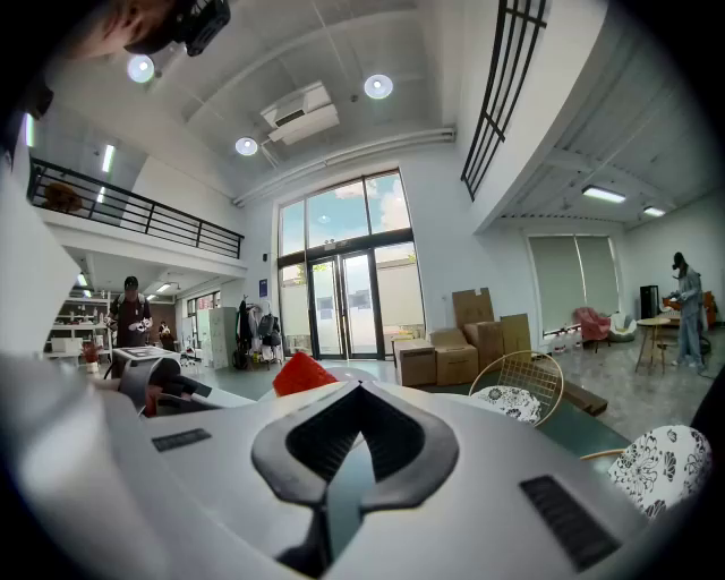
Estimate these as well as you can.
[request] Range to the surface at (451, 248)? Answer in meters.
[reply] 2.848 m
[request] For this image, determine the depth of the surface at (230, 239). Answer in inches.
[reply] 150.7 in
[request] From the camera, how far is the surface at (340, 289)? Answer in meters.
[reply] 3.645 m
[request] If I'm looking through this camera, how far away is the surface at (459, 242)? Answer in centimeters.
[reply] 280.5 cm
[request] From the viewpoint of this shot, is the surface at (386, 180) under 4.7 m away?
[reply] yes
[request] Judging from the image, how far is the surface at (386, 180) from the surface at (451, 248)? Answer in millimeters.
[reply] 2190 mm
